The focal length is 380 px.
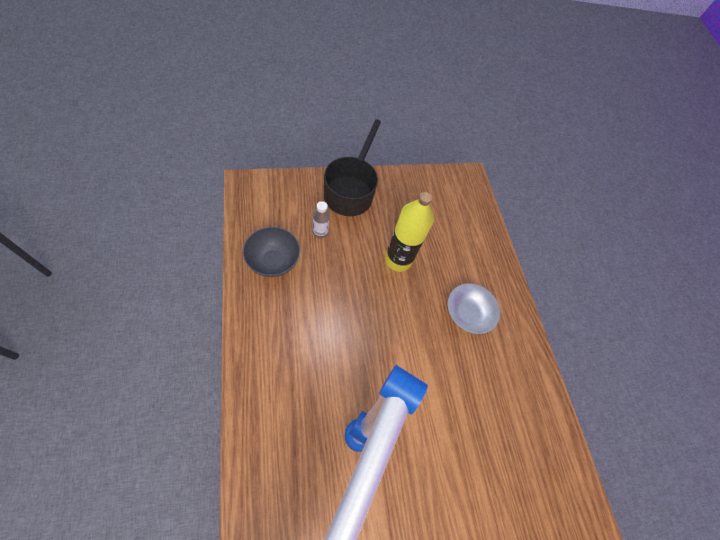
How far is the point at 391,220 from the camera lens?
1.267 metres

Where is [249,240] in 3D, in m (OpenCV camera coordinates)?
(-0.319, -0.085, 1.112)

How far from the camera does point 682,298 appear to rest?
2127 mm

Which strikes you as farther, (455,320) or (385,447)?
(455,320)

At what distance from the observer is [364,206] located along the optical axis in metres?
1.232

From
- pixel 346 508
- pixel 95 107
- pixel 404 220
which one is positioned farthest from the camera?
pixel 95 107

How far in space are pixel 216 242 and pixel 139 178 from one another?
1.915 ft

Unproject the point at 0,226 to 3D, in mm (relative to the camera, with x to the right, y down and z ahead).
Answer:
(-1713, -208, 1833)

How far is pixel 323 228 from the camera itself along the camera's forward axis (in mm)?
1151

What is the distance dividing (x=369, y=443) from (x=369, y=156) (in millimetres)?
1981

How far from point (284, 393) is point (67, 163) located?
76.24 inches

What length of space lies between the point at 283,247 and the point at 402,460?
66.5 cm

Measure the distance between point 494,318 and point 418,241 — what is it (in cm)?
32.8

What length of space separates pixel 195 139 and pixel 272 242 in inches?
56.25

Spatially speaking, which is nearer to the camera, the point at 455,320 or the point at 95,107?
the point at 455,320

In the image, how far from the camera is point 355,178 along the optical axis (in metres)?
1.323

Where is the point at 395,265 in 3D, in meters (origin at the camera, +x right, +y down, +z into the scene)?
(0.107, -0.012, 1.156)

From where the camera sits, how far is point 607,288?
2.097 meters

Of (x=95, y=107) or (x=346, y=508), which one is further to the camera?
(x=95, y=107)

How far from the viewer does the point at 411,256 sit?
43.33 inches

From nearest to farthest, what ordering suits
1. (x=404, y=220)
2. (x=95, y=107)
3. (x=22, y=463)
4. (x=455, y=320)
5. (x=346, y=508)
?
(x=346, y=508) → (x=404, y=220) → (x=455, y=320) → (x=22, y=463) → (x=95, y=107)

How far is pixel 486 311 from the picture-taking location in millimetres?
1143

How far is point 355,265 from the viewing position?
1.172 m
